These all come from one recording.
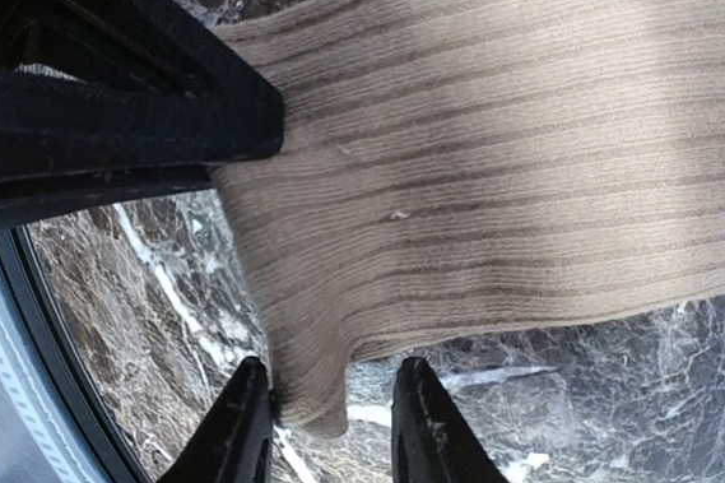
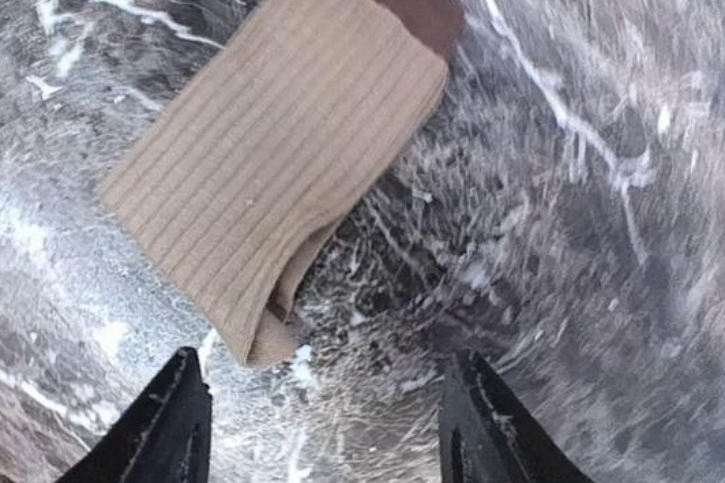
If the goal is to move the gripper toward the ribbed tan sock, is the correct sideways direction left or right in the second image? left
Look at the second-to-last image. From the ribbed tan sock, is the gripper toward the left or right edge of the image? left
